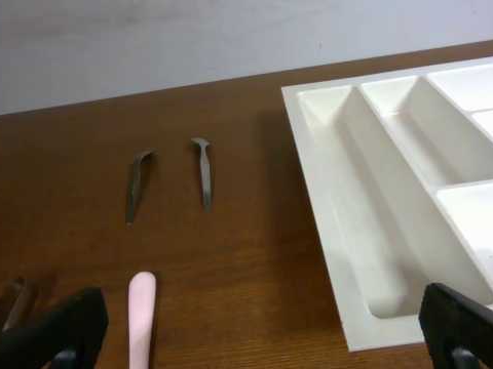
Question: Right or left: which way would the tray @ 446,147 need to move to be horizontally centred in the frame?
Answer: left

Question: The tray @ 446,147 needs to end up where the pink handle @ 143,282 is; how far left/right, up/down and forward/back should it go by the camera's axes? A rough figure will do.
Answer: left: 30cm; down: 12cm; back: 8cm

